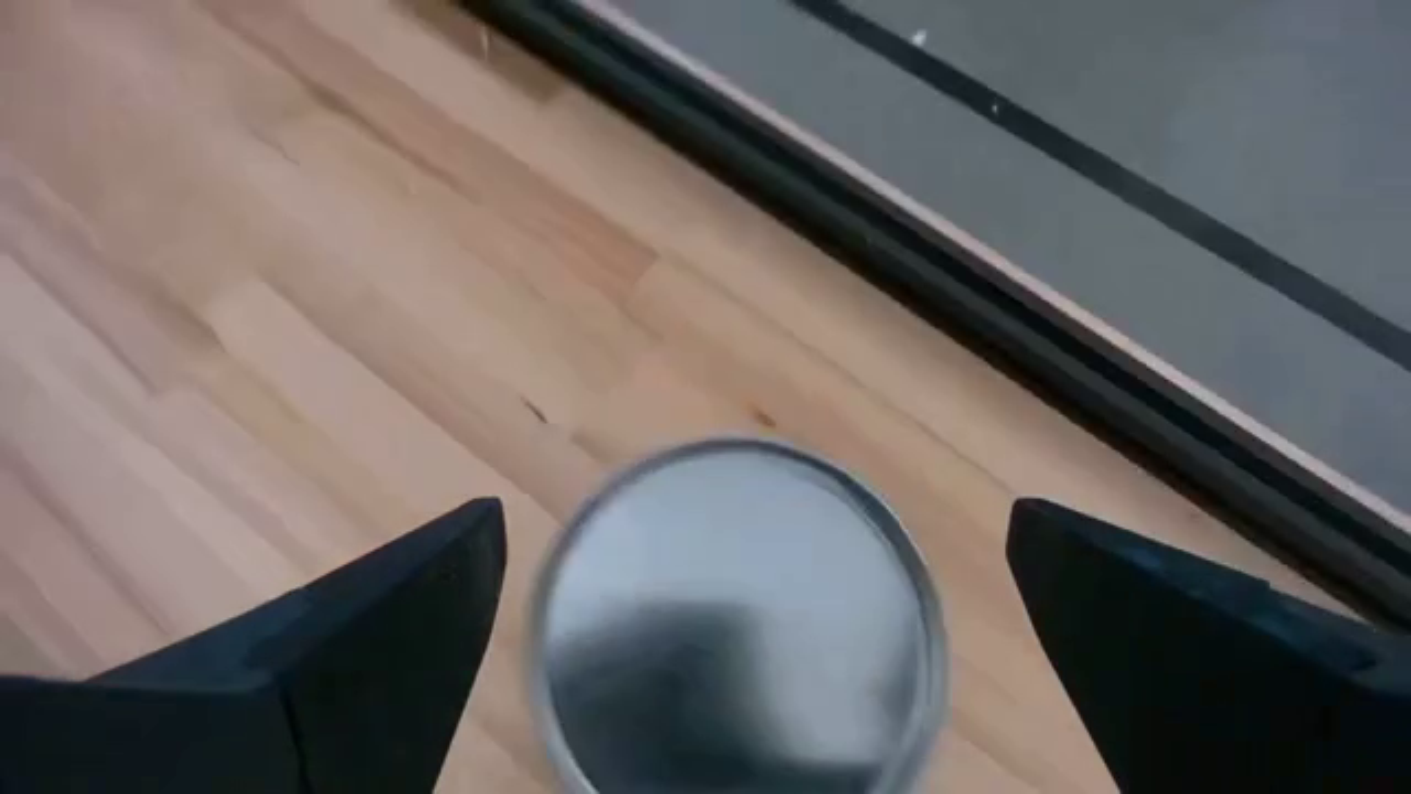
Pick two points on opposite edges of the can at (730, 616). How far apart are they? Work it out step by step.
Actual span ≈ 12.5 cm
Edges: (532, 616), (940, 616)
Apparent span = 940 − 532 = 408 px
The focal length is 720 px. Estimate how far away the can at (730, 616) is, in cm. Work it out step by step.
Depth = focal length × actual span / apparent span = 720 × 12.5 / 408 = 22.1 cm
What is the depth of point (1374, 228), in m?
1.107
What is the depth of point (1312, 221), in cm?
110.8
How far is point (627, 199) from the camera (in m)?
0.275
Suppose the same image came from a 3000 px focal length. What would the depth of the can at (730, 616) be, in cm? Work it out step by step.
Depth = focal length × actual span / apparent span = 3000 × 12.5 / 408 = 91.9 cm
